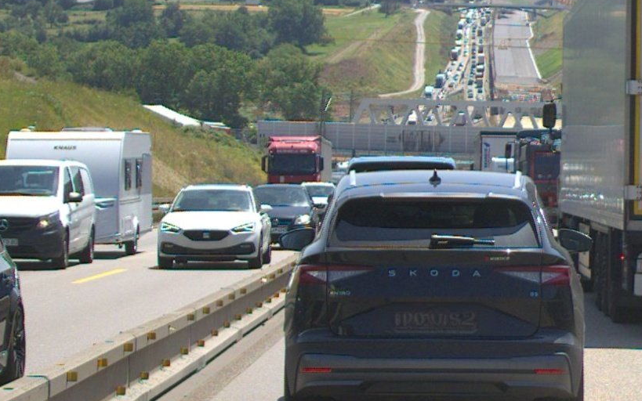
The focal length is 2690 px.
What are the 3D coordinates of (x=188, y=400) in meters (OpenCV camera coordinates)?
(-0.92, 1.39, 18.79)

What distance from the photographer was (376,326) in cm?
1524

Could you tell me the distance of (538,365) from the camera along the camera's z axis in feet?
49.5

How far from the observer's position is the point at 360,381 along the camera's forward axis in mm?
15164

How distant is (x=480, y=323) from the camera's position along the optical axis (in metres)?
15.2

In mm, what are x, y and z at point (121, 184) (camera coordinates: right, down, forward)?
(-3715, -303, 50513)

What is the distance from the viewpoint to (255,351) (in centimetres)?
2428

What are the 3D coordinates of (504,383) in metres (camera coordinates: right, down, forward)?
(1.03, 1.02, 15.08)

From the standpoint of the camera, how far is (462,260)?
15121 millimetres

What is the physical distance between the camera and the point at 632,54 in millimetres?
29346

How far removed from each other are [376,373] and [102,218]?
3204 centimetres

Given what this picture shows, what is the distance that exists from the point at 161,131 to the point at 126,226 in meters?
3.06

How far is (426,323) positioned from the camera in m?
15.2

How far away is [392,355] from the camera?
594 inches
